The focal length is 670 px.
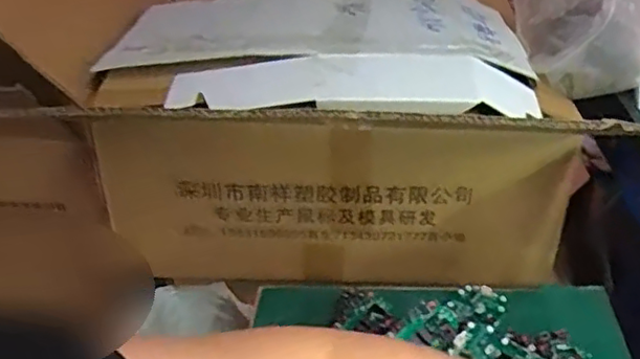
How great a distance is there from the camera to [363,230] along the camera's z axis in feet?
2.350

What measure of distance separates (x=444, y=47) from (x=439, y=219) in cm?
18.1

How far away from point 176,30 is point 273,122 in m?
0.161

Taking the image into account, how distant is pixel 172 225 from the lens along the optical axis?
708 millimetres

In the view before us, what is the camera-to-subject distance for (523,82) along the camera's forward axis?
0.659 meters

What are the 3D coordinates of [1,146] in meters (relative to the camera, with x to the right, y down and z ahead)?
(-0.334, -0.035, 0.735)

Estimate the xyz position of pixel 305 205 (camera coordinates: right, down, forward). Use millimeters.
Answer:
(-15, 27, 697)

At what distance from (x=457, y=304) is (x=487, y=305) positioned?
0.025 m

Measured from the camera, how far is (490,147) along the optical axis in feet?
2.148

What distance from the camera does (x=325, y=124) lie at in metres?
0.635

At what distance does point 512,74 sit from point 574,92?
79 millimetres

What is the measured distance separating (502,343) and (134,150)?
393mm

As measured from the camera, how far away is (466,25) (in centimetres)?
71.3

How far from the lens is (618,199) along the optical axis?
23.93 inches

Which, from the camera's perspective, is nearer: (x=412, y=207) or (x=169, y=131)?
(x=169, y=131)

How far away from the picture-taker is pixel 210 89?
64.4 centimetres

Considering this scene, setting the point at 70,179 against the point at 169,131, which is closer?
the point at 169,131

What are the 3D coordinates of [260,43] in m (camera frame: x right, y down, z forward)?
(-0.055, -0.127, 0.636)

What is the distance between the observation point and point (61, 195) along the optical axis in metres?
0.780

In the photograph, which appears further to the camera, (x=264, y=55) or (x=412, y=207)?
(x=412, y=207)

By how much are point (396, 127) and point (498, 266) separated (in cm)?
20.2
